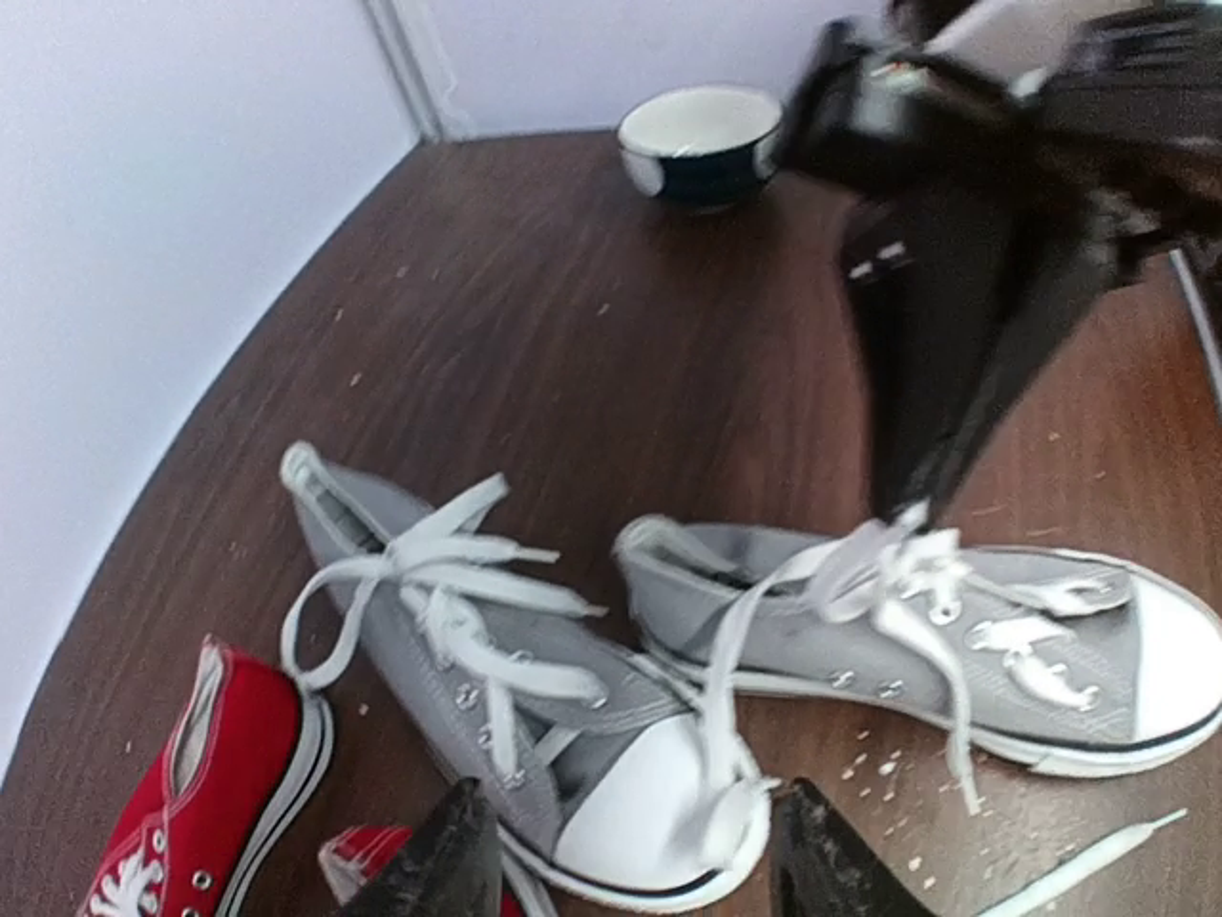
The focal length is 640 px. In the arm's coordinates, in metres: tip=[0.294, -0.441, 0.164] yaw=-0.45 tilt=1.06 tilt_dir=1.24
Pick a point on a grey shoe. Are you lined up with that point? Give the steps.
Grey shoe: at (631, 807)
Going straight down, the gripper lands at: (701, 843)
Gap right in the image: about -0.023 m
Gap up in the image: about 0.012 m
Image right, in the arm's axes = (cos(yaw), sin(yaw)) = (cos(-0.45), sin(-0.45)) = (0.900, -0.435)
Image up, in the arm's axes = (-sin(yaw), cos(yaw)) = (0.435, 0.900)
Move = gap right * image right + gap up * image up = -0.023 * (0.900, -0.435) + 0.012 * (0.435, 0.900) = (-0.015, 0.021) m
Target = tip + move = (0.294, -0.441) + (-0.015, 0.021) = (0.279, -0.420) m
Length of the move = sqrt((-0.015)^2 + 0.021^2) = 0.026 m
Lined up (within 0.02 m)? 0.026 >= 0.02, so no
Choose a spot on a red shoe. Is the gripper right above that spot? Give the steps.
Red shoe: at (243, 759)
Going straight down, the gripper lands at: (701, 843)
Gap right in the image: about -0.186 m
Gap up in the image: about 0.018 m
Image right, in the arm's axes = (cos(yaw), sin(yaw)) = (cos(-0.45), sin(-0.45)) = (0.900, -0.435)
Image up, in the arm's axes = (-sin(yaw), cos(yaw)) = (0.435, 0.900)
Move = gap right * image right + gap up * image up = -0.186 * (0.900, -0.435) + 0.018 * (0.435, 0.900) = (-0.160, 0.097) m
Target = tip + move = (0.294, -0.441) + (-0.160, 0.097) = (0.134, -0.344) m
Length of the move = sqrt((-0.160)^2 + 0.097^2) = 0.187 m
Lined up (within 0.02 m)? 0.187 >= 0.02, so no
